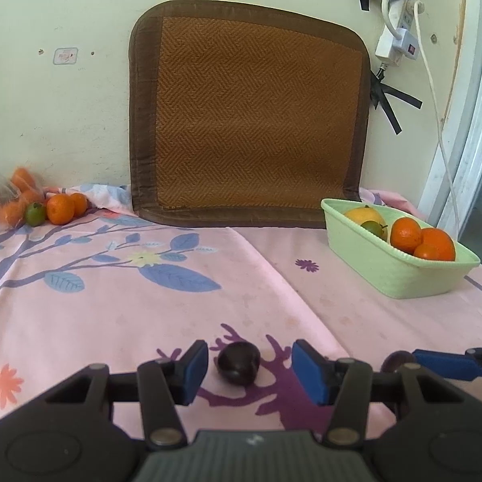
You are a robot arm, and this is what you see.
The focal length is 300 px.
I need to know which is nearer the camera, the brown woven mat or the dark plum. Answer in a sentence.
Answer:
The dark plum is the nearer one.
